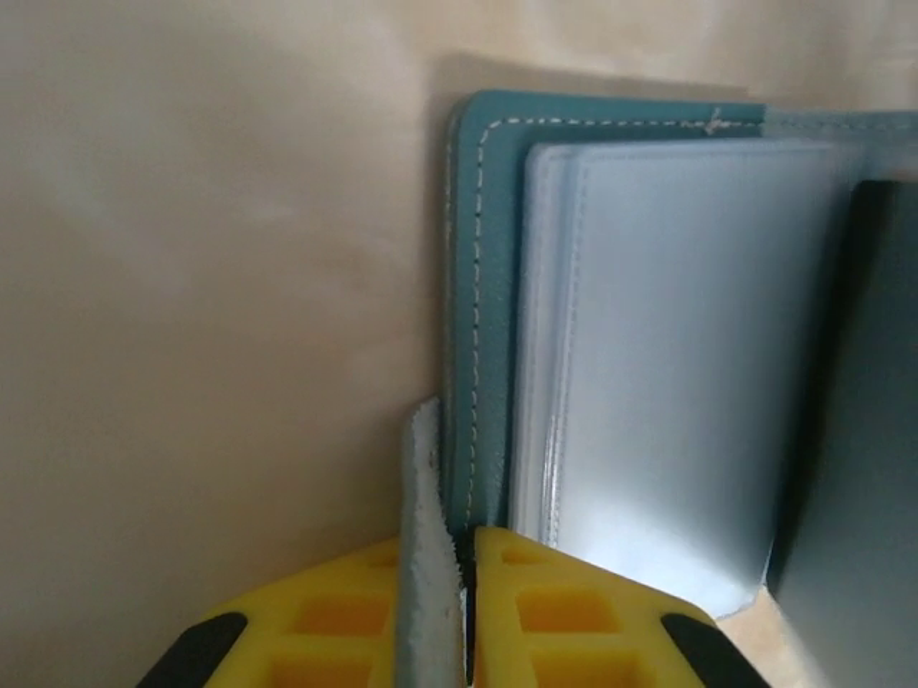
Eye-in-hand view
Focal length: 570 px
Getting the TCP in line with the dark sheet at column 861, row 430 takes 0.075 meters right and 0.013 meters up.
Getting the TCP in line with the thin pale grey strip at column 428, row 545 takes 0.003 meters left and 0.021 meters up.
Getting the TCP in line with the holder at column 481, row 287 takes 0.003 meters right and 0.046 meters up.
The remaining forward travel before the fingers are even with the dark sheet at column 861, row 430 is 0.018 meters.
